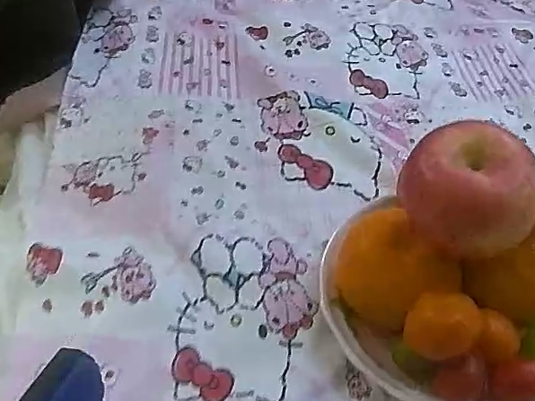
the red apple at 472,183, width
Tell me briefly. Roughly 79 mm.
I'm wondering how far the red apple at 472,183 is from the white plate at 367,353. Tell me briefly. Looks like 127 mm.
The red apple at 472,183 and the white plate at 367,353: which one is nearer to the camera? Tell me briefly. Closer: the red apple
